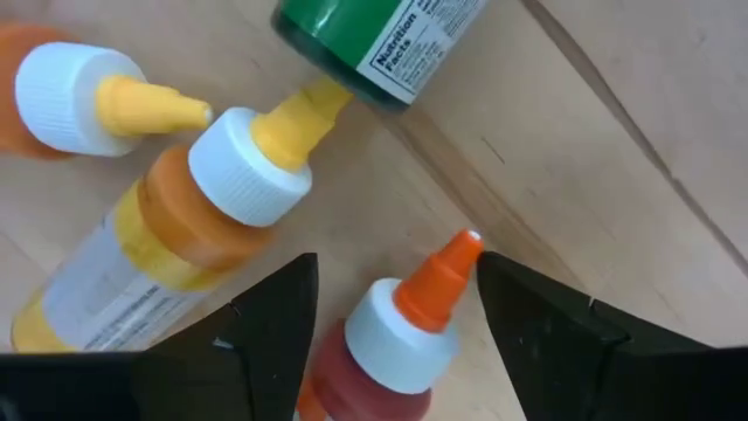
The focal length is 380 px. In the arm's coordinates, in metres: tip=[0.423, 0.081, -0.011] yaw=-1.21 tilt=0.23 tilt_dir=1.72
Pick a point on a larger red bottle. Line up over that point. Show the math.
Larger red bottle: at (388, 350)
Spot straight below the gripper: (410, 275)
Gap right in the picture ≈ -0.002 m
Gap up in the picture ≈ -0.009 m
Picture right, in the arm's axes = (cos(yaw), sin(yaw)) = (cos(-1.21), sin(-1.21)) = (0.353, -0.936)
Picture up, in the arm's axes = (-sin(yaw), cos(yaw)) = (0.936, 0.353)
Move = gap right × picture right + gap up × picture up = -0.002 × (0.353, -0.936) + (-0.009) × (0.936, 0.353) = (-0.009, -0.001) m
New position = tip + move = (0.423, 0.081) + (-0.009, -0.001) = (0.414, 0.080) m
Length of the move = √((-0.009)² + (-0.001)²) = 0.009 m
Lined up before moving (within 0.02 m)? 0.009 < 0.02, so yes
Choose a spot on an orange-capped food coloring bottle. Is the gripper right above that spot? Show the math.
Orange-capped food coloring bottle: at (206, 186)
Spot straight below the gripper: (410, 275)
Gap right in the picture ≈ -0.038 m
Gap up in the picture ≈ 0.032 m
Picture right, in the arm's axes = (cos(yaw), sin(yaw)) = (cos(-1.21), sin(-1.21)) = (0.353, -0.936)
Picture up, in the arm's axes = (-sin(yaw), cos(yaw)) = (0.936, 0.353)
Move = gap right × picture right + gap up × picture up = -0.038 × (0.353, -0.936) + 0.032 × (0.936, 0.353) = (0.017, 0.047) m
New position = tip + move = (0.423, 0.081) + (0.017, 0.047) = (0.440, 0.128) m
Length of the move = √(0.017² + 0.047²) = 0.050 m
Lined up (within 0.02 m)? 0.050 ≥ 0.02, so no
